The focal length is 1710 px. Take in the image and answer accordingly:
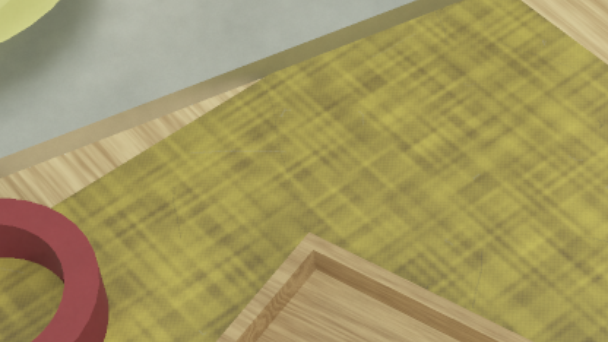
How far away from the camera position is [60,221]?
755 mm

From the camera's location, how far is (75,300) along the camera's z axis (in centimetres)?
72.6

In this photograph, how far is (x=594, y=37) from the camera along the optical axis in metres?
0.834

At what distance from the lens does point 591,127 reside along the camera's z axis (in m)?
0.795

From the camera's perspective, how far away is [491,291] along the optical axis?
739 millimetres

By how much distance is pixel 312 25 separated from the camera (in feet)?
2.753

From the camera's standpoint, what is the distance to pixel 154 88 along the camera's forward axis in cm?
82.0

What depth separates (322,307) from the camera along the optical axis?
73.7cm

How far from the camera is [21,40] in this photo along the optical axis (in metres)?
0.851
